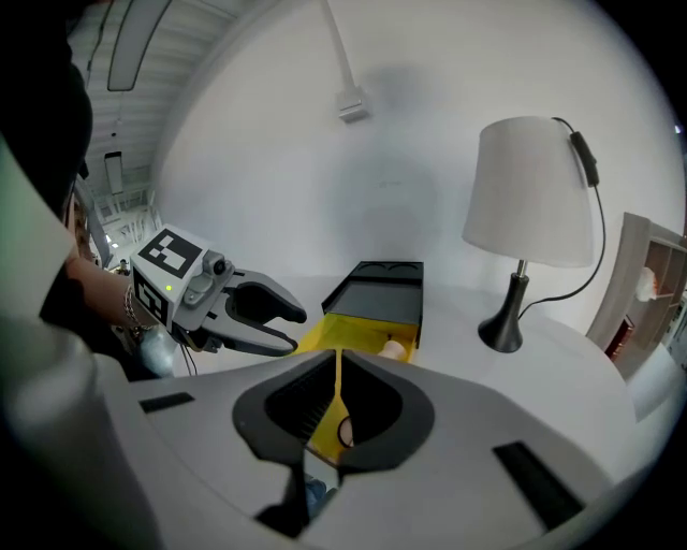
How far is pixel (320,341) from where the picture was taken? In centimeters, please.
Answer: Its depth is about 33.4 centimeters.
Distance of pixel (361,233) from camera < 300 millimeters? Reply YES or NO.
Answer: NO
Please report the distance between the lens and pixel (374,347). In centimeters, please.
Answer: 29.6 centimeters, roughly.
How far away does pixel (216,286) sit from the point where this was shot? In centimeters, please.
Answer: That's 16.0 centimeters.
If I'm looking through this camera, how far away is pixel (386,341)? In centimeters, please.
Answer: Maybe 30.4 centimeters.
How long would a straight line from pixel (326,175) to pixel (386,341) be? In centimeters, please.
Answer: They're about 53.1 centimeters apart.
